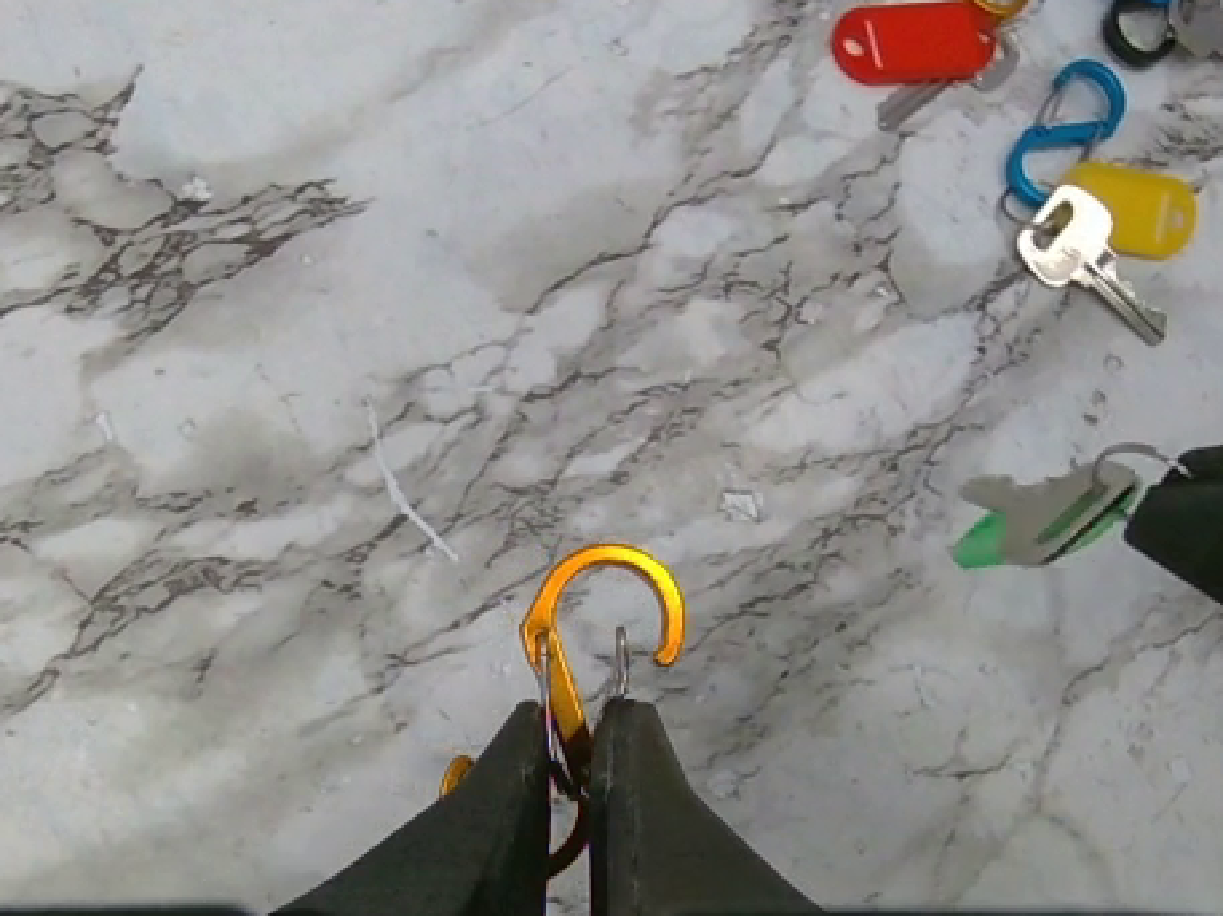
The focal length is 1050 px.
<question>Compared with the yellow tag at (1152, 207), is the red tag at (937, 38) on the right or the left in the picture?
A. left
B. right</question>
<answer>A</answer>
<question>Is the red tag at (937, 38) too wide to fit in the gripper, which opens to 2 in?
A. No
B. Yes</question>
<answer>A</answer>
<question>Compared to the red tag at (937, 38), which way vertically is the silver key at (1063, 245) in the image, down or up?
A. down
B. up</question>
<answer>A</answer>
<question>The blue clip at (1039, 137) needs to end up where the yellow tag at (1152, 207) is; how far left/right, up/down and forward/back should it go by the camera's axes?
A. right by 1.3 in, down by 0.7 in and forward by 0.1 in
B. left by 1.3 in, down by 0.7 in and forward by 0.1 in</question>
<answer>A</answer>
